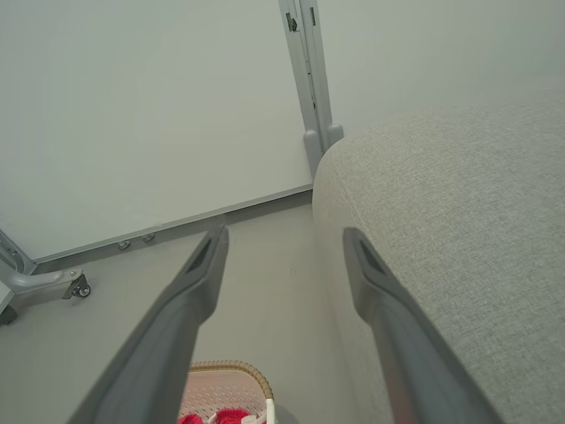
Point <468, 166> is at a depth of 27.8 centimetres.
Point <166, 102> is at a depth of 68.0 centimetres.
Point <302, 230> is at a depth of 80.8 centimetres.
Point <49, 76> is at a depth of 61.3 centimetres.
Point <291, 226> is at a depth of 83.3 centimetres.
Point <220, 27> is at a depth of 60.8 centimetres.
